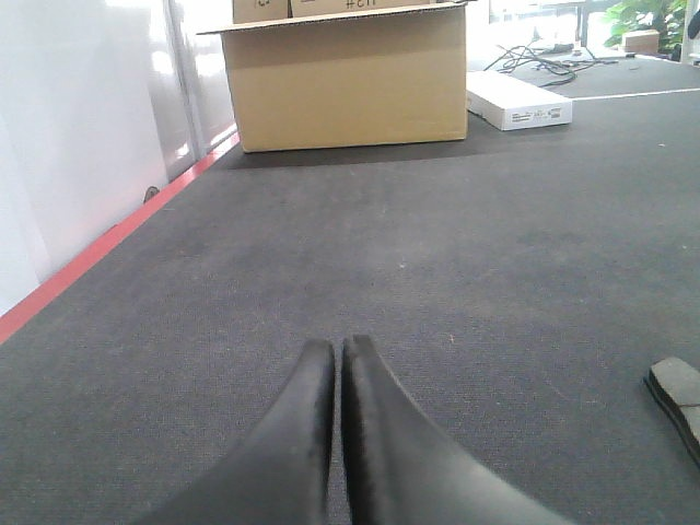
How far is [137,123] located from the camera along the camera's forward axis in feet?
3.142

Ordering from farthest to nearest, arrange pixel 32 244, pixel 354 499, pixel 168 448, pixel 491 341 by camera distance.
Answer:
pixel 32 244 > pixel 491 341 > pixel 168 448 > pixel 354 499

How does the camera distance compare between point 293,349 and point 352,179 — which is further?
point 352,179

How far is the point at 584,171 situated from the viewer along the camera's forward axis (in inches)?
31.72

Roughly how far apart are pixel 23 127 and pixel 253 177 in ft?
1.235

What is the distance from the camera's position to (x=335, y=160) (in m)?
1.018

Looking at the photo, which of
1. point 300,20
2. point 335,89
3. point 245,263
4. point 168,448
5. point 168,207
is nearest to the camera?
point 168,448

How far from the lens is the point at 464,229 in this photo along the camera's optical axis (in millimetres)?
645

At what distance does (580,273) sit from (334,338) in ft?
0.809

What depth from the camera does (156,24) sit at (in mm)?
1068

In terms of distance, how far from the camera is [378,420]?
85mm

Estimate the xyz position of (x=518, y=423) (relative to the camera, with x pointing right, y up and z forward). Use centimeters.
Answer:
(11.6, -11.8, 34.7)

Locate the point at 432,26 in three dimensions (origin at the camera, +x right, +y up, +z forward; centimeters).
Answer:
(17.3, 38.6, 98.3)

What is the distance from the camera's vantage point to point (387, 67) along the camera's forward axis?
102.5 centimetres

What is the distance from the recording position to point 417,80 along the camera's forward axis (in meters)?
1.028

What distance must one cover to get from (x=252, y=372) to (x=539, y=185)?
0.523m

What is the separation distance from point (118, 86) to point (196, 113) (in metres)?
0.333

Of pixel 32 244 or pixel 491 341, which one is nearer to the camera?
pixel 491 341

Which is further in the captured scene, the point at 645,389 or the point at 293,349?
the point at 293,349

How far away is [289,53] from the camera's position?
1.037 metres

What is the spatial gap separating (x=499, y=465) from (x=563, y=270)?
261mm

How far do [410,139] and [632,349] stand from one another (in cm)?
73.2

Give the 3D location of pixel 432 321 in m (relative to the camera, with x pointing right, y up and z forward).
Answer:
(0.082, -0.070, 0.465)
